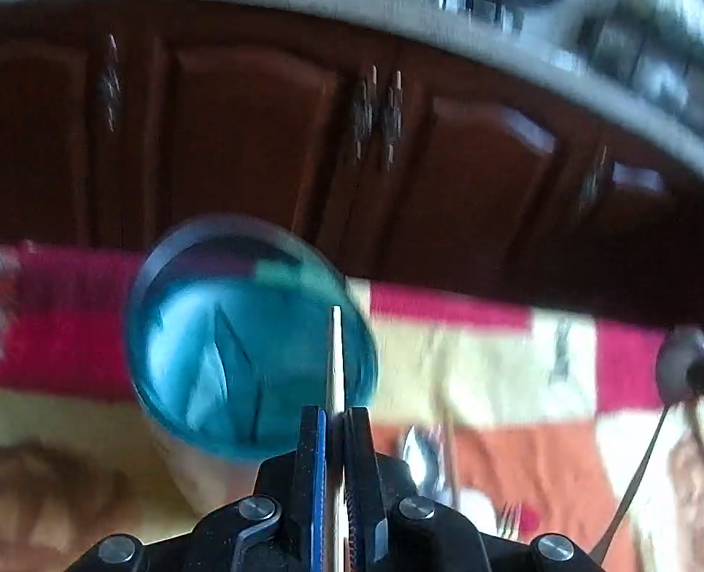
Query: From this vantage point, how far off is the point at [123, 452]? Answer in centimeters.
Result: 26.9 cm
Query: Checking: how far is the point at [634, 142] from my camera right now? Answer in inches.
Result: 28.6 in
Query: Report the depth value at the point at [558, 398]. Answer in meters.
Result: 0.408 m
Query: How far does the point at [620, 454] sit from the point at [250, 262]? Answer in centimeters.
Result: 40.3 cm
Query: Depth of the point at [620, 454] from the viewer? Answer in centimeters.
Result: 38.0 cm
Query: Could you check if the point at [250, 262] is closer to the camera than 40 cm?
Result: yes
